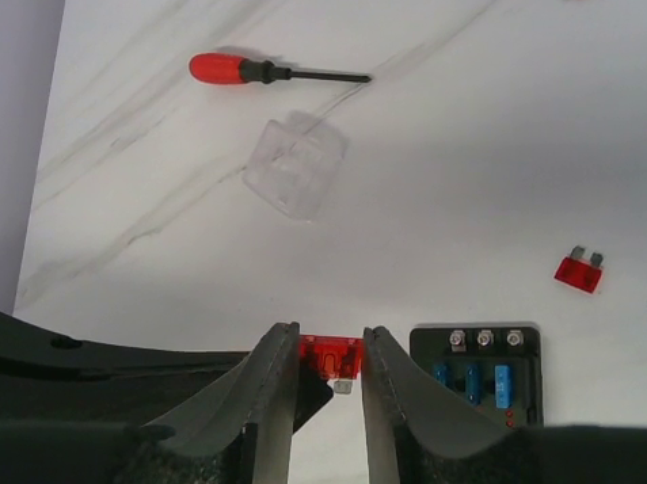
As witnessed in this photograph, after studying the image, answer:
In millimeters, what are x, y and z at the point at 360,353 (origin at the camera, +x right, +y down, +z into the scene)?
(10, 31, 149)

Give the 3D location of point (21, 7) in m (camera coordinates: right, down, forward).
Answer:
(-0.355, -0.275, 0.648)

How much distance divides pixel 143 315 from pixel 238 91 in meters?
0.208

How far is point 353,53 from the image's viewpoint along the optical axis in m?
0.355

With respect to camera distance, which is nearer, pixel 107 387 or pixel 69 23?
pixel 107 387

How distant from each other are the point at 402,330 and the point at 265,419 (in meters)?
0.230

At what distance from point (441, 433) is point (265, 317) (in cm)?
30.7

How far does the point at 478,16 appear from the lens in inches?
11.90

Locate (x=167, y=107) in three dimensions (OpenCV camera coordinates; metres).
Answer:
(-0.138, -0.119, 0.484)

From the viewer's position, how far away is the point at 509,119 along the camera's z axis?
11.10 inches

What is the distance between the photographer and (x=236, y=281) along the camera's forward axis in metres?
0.397

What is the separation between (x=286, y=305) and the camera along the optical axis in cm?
36.1

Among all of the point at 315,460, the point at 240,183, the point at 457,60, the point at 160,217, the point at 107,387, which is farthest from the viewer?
the point at 160,217

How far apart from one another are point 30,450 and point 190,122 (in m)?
0.451

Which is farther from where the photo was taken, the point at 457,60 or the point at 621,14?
the point at 457,60

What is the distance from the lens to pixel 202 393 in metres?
0.092

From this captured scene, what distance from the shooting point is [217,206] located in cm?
42.2

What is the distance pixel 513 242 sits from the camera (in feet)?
0.890

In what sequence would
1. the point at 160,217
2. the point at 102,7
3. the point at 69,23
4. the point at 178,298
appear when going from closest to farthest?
the point at 178,298 → the point at 160,217 → the point at 102,7 → the point at 69,23

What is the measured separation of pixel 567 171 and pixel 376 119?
0.404 feet

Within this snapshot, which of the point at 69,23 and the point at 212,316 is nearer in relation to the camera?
the point at 212,316

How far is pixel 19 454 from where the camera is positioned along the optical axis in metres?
0.032

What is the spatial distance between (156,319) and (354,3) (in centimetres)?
29.2
